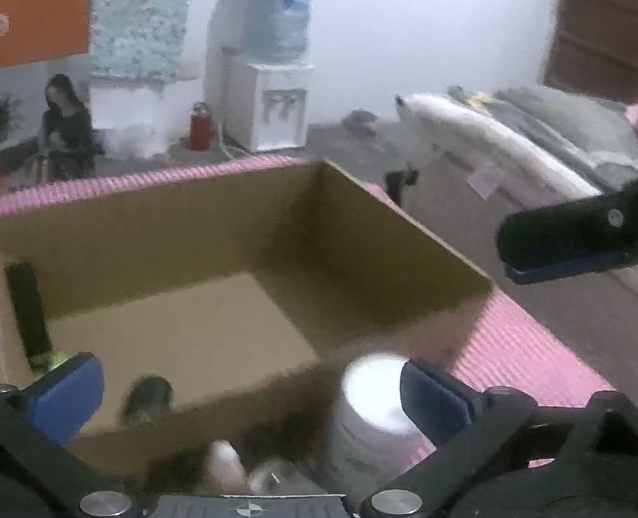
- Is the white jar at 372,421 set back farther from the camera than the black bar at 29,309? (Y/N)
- N.
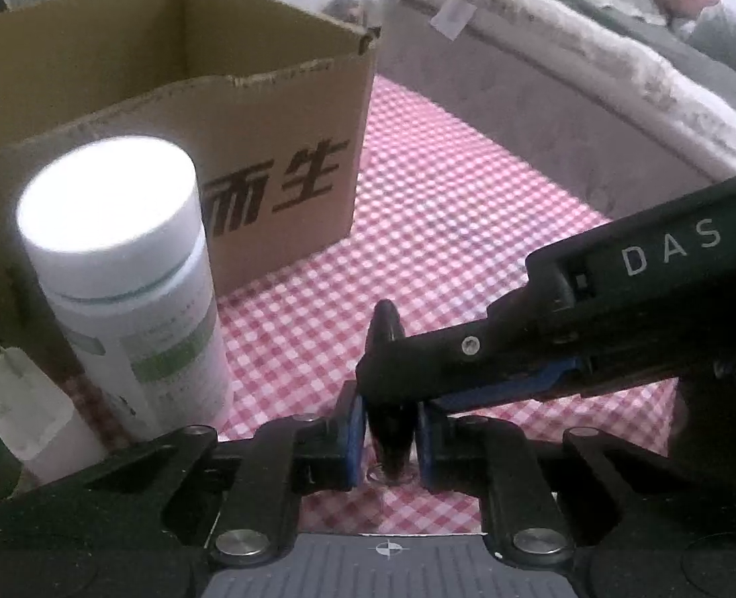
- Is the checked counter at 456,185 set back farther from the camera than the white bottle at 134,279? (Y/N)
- Y.
